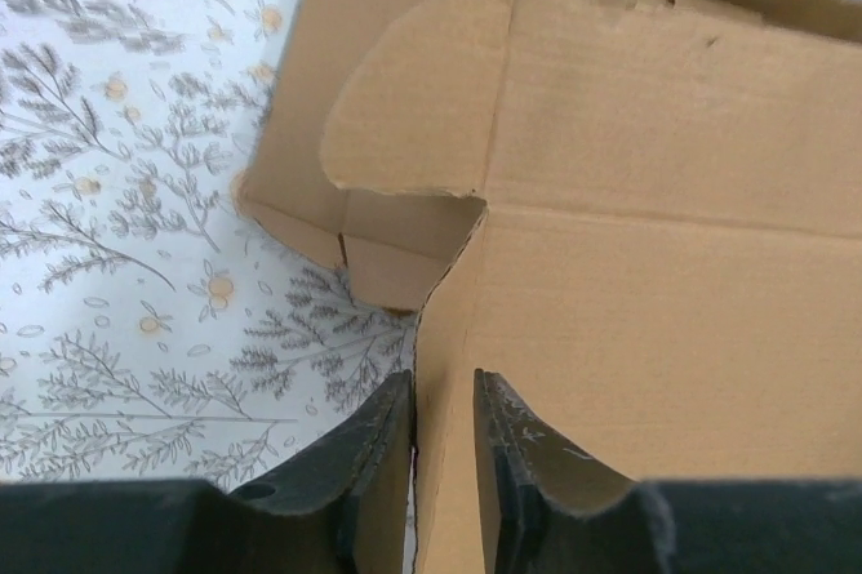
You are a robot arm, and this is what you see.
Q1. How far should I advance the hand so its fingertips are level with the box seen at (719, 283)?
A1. 5 centimeters.

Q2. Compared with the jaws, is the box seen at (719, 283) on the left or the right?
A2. Right.

